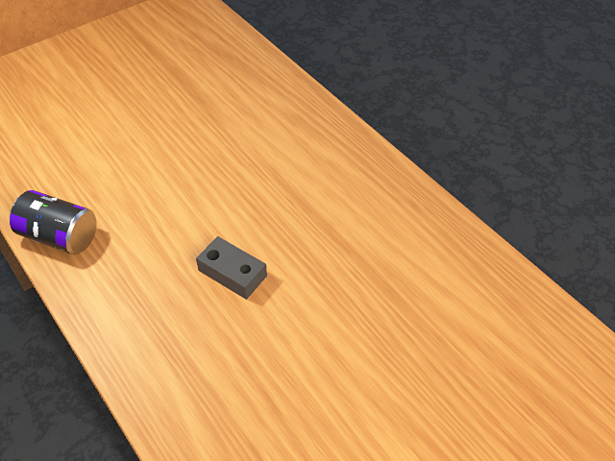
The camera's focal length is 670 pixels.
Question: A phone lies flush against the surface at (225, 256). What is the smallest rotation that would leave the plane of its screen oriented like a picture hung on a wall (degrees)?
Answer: 89

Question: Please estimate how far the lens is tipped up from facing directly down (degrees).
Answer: 38

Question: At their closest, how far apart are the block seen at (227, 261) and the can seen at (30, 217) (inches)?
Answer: 7.1

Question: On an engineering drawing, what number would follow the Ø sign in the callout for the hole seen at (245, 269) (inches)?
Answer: 0.7

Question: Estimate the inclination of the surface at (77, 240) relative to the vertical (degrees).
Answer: 0

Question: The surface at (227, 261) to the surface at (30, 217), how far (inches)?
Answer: 12.0

